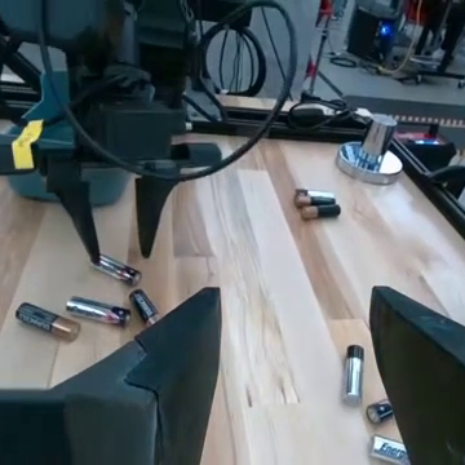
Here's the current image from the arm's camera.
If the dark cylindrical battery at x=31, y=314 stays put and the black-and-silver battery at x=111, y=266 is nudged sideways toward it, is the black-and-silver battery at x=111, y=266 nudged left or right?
left

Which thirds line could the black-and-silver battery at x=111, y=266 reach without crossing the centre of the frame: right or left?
left

